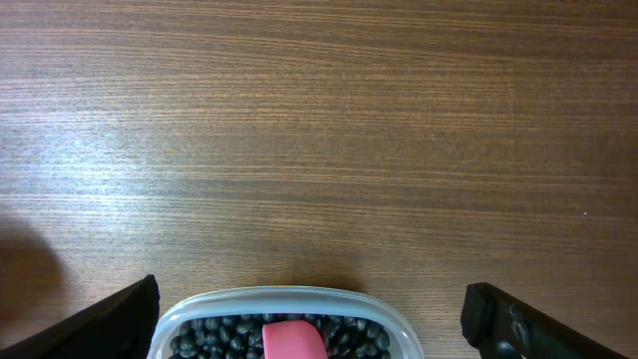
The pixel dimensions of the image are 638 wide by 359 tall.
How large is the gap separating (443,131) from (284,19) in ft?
0.491

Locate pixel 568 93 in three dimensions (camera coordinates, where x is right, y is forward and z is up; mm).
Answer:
(193, 244, 65)

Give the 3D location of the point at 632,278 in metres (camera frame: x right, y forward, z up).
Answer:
(0.238, 0.241, -0.075)

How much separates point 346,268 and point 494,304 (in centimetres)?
17.0

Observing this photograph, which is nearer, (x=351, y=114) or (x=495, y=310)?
(x=495, y=310)

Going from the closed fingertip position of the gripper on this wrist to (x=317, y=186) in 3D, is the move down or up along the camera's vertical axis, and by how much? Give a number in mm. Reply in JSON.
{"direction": "up", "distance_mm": 29}

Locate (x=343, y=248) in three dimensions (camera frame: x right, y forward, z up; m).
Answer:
(0.021, 0.248, -0.053)

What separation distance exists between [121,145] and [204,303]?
153 millimetres

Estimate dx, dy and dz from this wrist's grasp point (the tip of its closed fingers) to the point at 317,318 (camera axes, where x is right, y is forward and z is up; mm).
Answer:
(1, 109, -54)

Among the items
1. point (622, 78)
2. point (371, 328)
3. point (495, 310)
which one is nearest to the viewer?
point (495, 310)

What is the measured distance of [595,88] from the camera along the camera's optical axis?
24.3 centimetres

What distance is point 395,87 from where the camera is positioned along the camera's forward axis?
0.811 feet

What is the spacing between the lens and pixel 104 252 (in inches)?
9.99

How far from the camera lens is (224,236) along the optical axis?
0.822ft

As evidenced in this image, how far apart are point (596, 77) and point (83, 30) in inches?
15.78

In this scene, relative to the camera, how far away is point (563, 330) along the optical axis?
65 mm

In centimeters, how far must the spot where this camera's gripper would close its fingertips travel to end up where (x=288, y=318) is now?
11.8

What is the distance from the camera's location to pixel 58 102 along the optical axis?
0.839 feet

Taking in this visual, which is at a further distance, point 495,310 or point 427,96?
point 427,96

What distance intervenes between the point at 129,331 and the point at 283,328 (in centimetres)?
12.7

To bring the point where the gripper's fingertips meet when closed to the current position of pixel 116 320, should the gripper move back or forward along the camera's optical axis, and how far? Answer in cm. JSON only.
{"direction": "back", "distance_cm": 2.1}

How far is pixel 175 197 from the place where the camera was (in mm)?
252

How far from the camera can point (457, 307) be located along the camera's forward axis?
0.245m

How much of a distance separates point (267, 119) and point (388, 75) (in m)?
0.099

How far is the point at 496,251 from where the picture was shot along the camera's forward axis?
0.244 meters

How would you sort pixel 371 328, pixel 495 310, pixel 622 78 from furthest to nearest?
pixel 622 78 → pixel 371 328 → pixel 495 310

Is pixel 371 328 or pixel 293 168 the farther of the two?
pixel 293 168
